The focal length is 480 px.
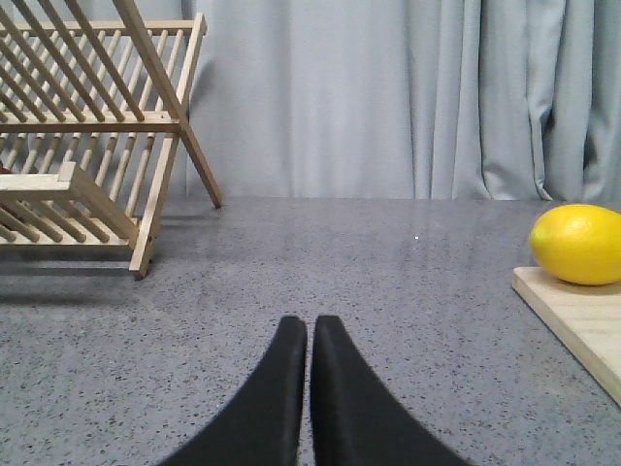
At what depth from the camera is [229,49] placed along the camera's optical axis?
725 millimetres

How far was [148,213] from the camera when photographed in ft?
1.62

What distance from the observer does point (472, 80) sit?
0.70 m

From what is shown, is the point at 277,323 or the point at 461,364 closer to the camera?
the point at 461,364

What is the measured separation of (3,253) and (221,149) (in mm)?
343

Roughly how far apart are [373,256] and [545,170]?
0.39 m

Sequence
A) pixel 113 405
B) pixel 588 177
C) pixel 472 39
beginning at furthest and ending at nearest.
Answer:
pixel 588 177
pixel 472 39
pixel 113 405

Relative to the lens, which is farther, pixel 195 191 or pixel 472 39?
pixel 195 191

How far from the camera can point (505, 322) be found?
0.37 m

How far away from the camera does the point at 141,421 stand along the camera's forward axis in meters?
0.27

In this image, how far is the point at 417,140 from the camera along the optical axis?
0.76 metres

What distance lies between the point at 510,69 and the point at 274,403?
0.72 metres

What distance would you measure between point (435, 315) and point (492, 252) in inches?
6.94

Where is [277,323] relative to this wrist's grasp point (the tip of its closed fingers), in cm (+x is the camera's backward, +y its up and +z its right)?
(-25.9, -5.4, -2.6)

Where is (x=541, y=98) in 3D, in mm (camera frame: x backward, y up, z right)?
(-689, 164, 329)

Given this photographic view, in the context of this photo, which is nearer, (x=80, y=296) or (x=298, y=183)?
(x=80, y=296)

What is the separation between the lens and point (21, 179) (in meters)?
0.36

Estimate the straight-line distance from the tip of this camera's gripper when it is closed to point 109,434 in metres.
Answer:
0.20

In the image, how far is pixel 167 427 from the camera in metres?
0.27

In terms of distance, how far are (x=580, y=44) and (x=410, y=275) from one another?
453 millimetres

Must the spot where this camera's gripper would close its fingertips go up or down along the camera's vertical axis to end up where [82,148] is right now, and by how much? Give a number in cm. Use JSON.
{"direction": "up", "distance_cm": 11.1}

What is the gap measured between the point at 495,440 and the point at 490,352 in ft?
0.29

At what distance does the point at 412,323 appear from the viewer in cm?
37.2

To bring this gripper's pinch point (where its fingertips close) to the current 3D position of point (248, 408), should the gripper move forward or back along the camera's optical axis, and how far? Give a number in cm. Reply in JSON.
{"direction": "back", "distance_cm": 4.2}

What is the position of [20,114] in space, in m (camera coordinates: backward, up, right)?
(-0.540, 0.111, -0.324)

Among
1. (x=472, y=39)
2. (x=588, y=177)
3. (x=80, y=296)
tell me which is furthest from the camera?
(x=588, y=177)

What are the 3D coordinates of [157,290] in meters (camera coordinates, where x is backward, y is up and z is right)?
(-0.438, -0.071, -0.140)
